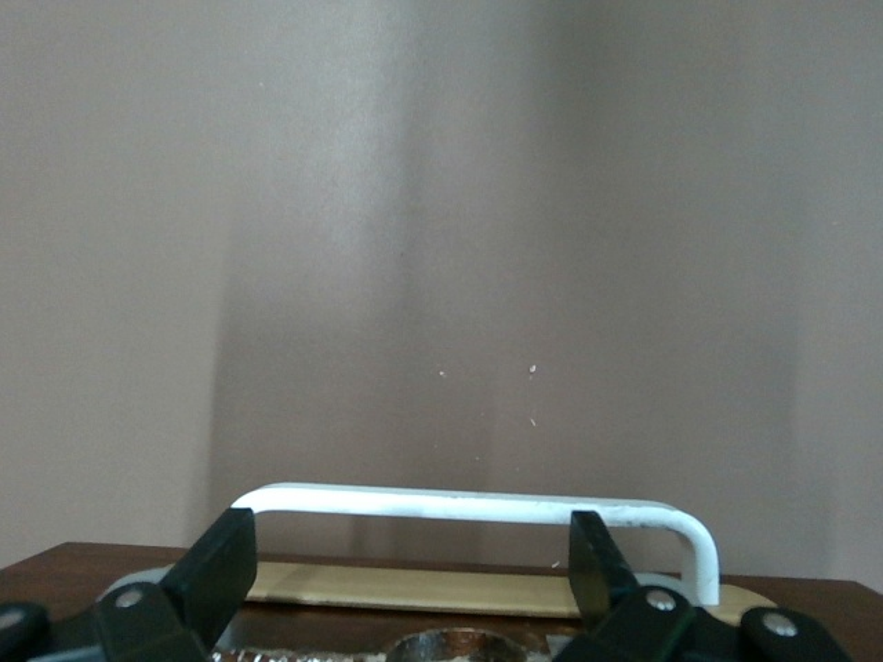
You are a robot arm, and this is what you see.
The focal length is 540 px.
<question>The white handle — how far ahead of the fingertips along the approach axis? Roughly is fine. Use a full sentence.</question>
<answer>The gripper's remaining advance to be level with the white handle is 1 cm.</answer>
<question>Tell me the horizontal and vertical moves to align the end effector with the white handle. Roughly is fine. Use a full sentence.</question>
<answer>To line the gripper up with the white handle, it should move 4 cm left and 1 cm up.</answer>
